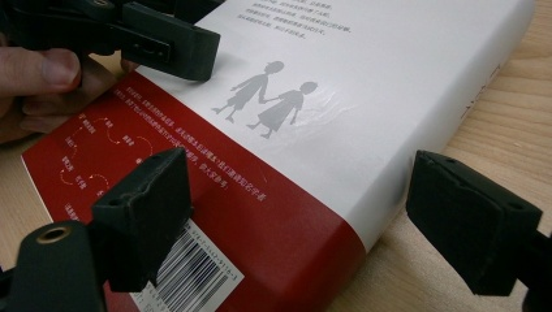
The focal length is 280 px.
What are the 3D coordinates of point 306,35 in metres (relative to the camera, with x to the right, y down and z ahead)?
(0.015, -0.058, 0.136)

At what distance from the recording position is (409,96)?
98 mm

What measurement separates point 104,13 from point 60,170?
0.227 feet

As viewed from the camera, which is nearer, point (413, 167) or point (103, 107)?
point (413, 167)

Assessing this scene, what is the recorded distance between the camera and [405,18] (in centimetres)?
12.2

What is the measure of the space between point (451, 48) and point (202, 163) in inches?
4.15

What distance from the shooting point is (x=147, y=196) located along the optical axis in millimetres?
67

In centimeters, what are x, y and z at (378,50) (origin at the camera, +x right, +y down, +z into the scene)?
(4.2, -4.4, 11.5)

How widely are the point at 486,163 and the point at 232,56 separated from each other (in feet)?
0.433

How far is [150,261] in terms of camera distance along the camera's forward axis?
0.224 feet

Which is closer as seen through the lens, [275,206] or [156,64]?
[275,206]

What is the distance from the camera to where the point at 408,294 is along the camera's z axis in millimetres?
106

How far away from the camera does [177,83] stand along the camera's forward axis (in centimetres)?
14.3

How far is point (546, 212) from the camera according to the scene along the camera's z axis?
111mm

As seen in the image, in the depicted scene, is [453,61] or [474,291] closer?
[474,291]

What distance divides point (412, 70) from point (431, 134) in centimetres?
2.6

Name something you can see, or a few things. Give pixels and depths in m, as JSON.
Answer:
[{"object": "barcode", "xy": [188, 269], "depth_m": 0.086}]

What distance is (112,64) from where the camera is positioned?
22.5cm
